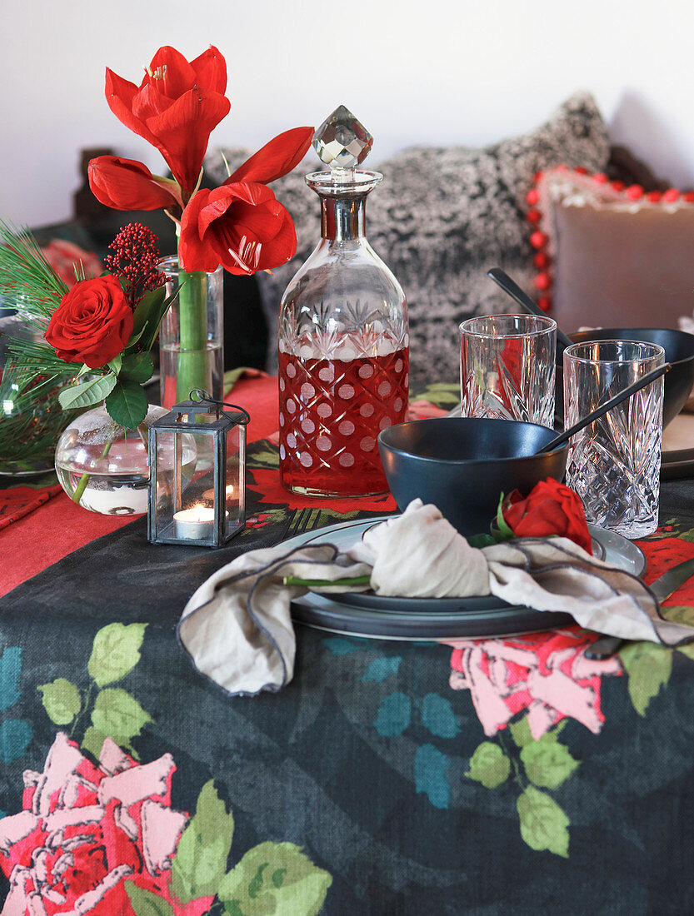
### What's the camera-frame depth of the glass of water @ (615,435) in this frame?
It's 107cm away.

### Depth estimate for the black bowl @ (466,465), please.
The black bowl @ (466,465) sits about 95cm away.

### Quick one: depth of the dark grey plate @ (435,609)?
Somewhere near 91cm.

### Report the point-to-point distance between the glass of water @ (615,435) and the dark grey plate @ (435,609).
Close to 25cm.

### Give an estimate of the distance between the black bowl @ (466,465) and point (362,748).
It's about 20cm.

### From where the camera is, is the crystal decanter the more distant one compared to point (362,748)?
yes

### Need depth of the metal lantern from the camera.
Roughly 107cm from the viewpoint.

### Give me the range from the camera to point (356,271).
The camera is 117cm from point (356,271).

